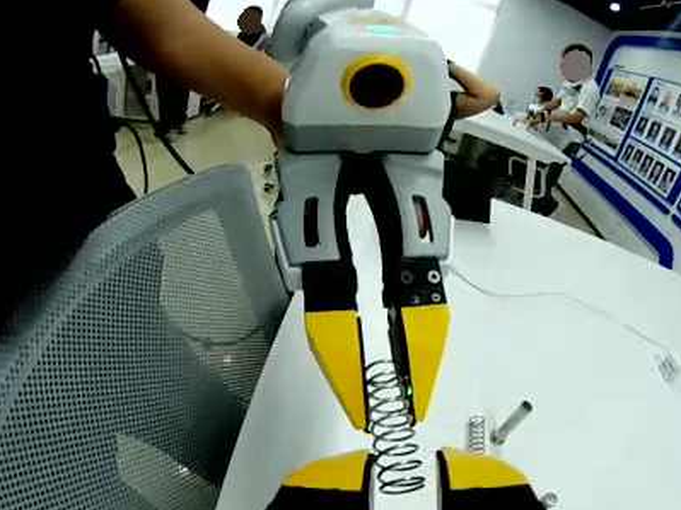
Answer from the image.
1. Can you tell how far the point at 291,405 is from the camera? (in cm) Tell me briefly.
About 29.2 cm from the camera.
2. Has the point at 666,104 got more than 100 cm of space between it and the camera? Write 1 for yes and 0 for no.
1
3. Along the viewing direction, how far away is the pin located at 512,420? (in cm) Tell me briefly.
Close to 26.2 cm.
